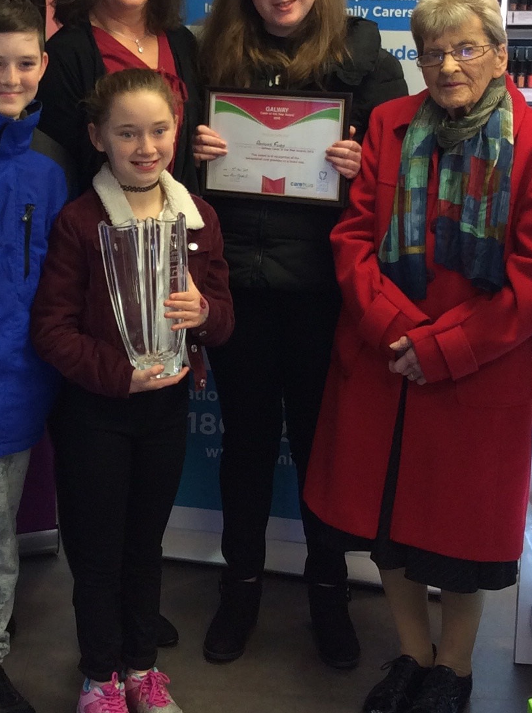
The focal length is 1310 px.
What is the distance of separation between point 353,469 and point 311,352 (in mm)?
353

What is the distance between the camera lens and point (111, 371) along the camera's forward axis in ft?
9.12

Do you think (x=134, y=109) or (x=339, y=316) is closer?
(x=134, y=109)

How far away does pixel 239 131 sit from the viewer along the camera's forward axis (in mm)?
3202

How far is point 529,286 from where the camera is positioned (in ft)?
9.35

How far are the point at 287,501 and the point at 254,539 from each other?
0.43 metres

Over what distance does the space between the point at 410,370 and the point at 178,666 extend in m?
1.07

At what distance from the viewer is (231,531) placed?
3.53 metres

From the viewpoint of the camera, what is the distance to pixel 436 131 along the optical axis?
2.91 m

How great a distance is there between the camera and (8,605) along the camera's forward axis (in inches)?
122

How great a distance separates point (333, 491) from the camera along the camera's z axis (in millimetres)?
3165

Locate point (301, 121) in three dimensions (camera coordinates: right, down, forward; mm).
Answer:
(88, -571, 3163)

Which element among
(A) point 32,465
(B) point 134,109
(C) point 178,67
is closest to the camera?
(B) point 134,109

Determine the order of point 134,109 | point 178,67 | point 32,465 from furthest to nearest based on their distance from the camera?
point 32,465 > point 178,67 > point 134,109

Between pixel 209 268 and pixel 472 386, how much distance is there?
2.09 feet

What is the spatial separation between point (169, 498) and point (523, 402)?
827 mm

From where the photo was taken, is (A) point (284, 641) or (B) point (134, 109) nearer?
(B) point (134, 109)

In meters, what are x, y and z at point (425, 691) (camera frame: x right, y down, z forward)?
(0.37, 0.78, 3.23)

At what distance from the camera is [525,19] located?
27.4ft

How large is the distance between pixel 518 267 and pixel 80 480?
41.9 inches

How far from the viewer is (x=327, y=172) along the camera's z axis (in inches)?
125

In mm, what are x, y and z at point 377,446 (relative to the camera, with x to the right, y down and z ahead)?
(254, 203, 3091)
